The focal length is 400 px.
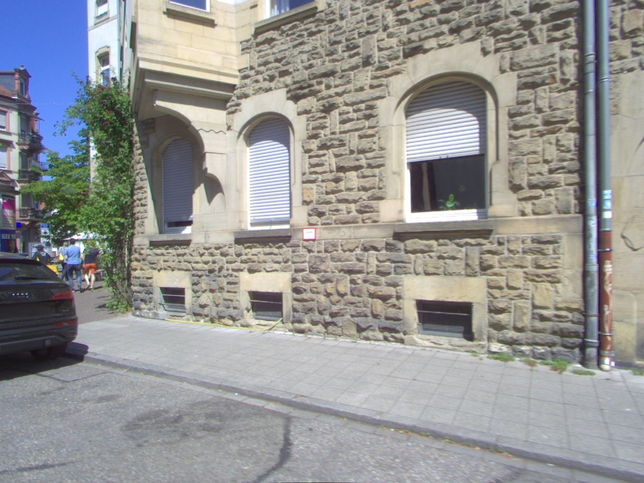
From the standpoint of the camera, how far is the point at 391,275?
609cm

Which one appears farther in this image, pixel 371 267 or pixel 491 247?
pixel 371 267

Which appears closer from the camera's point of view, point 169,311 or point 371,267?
point 371,267

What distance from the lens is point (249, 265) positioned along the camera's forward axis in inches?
292

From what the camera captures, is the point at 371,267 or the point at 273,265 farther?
the point at 273,265

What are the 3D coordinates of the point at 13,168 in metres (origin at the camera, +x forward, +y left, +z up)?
(38.38, 30.44, 6.93)

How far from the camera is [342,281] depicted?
643 cm

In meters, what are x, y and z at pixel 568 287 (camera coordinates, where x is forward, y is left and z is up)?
(5.00, -3.08, -0.56)

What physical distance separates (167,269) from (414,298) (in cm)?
538

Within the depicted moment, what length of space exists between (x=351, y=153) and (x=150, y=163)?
4.97 meters

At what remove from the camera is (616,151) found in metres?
4.86

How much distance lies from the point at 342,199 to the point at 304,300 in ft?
5.83

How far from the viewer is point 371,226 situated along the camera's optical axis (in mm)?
6246

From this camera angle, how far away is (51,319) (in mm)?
5241

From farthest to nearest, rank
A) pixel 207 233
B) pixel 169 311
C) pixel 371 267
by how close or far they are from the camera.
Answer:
1. pixel 169 311
2. pixel 207 233
3. pixel 371 267

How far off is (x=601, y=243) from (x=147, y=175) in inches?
334

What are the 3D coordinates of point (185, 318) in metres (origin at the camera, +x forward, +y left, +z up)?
(8.21, 2.88, -1.56)

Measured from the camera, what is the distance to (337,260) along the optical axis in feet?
21.4

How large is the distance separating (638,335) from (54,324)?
7.30 metres

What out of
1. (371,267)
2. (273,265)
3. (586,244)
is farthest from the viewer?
(273,265)

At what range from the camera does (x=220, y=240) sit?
7.75m

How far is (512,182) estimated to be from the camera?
5.35 m

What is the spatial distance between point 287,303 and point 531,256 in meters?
3.87
